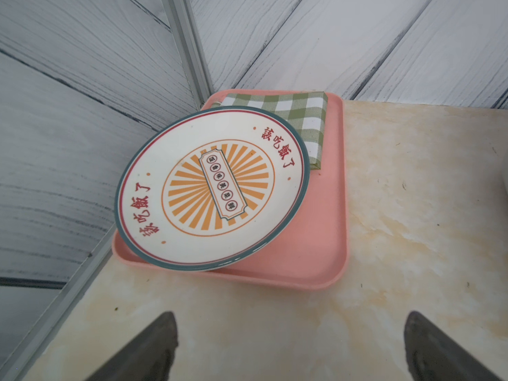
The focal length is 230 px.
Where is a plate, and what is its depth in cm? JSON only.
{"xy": [212, 186], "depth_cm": 25.1}
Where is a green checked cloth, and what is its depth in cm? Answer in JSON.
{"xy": [299, 108], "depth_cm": 33.6}
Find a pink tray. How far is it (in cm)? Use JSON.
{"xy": [303, 260], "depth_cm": 20.4}
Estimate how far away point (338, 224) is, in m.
0.225
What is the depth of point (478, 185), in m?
0.256
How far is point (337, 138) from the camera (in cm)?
30.9
